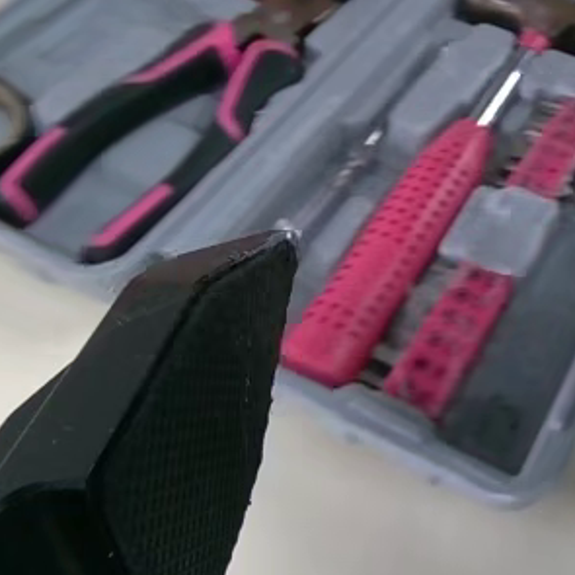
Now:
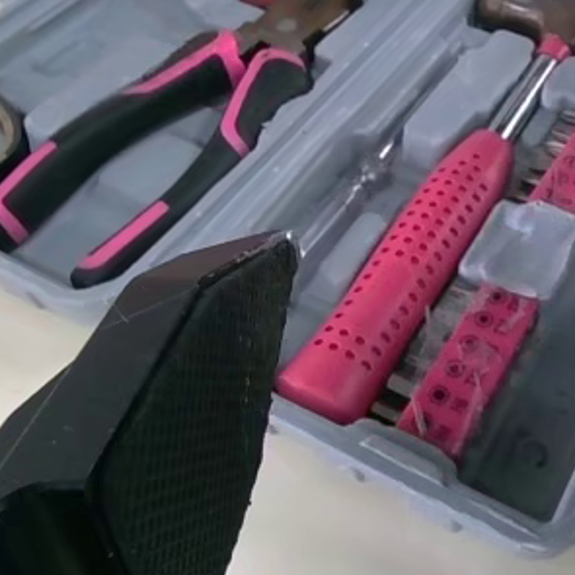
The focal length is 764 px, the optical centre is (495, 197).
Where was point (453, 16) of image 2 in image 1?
[437, 9]
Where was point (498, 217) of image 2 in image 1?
[477, 201]
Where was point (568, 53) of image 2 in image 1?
[546, 46]
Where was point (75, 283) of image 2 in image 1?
[84, 259]
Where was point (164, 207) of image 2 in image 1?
[166, 189]
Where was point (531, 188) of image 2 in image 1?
[508, 174]
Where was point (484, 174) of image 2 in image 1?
[465, 161]
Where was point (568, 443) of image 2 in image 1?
[537, 406]
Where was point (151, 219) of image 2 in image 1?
[154, 200]
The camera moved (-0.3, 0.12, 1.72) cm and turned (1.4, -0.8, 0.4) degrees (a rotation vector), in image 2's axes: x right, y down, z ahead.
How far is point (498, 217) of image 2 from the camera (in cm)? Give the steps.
Match in image 1: (477, 201)
Lens distortion: small
Corrected for the turn = (477, 201) rotated by (-1.4, 0.8, -0.4) degrees = (488, 220)
Disparity in x = 488 - 498 = -10 px
Pixels from centre = 488 - 495 = -7 px
Depth = (focal length × move right - pixels from centre × move ahead) / disparity = (764 × (-0.3) - (-7) × 1.72) / (-10) = (-229.2 - (-12.04)) / (-10) = -217.16 / (-10) = 21.7 cm
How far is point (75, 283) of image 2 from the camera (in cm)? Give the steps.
Match in image 1: (84, 259)
Lens distortion: too large to triangulate
Depth ≈ 19.8 cm
